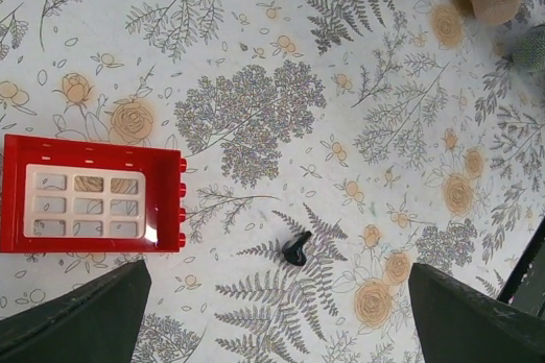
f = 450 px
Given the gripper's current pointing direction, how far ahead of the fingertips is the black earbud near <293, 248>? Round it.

0.12 m.

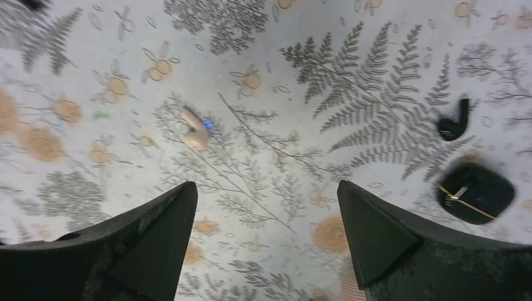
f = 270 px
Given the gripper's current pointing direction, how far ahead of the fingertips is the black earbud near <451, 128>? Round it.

0.06 m.

